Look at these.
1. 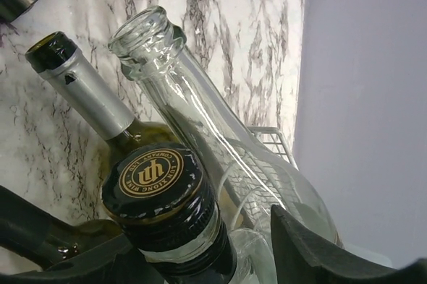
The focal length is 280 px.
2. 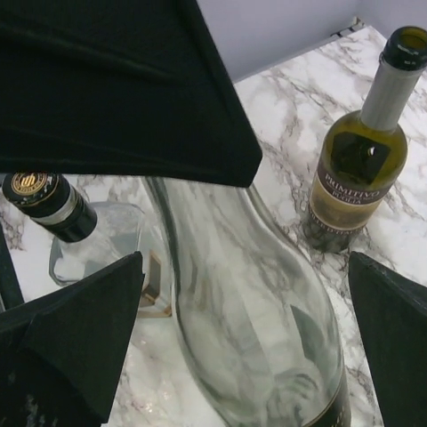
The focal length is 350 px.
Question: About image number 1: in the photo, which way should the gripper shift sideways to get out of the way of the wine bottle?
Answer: right

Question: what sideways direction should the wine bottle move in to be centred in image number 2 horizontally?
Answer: left

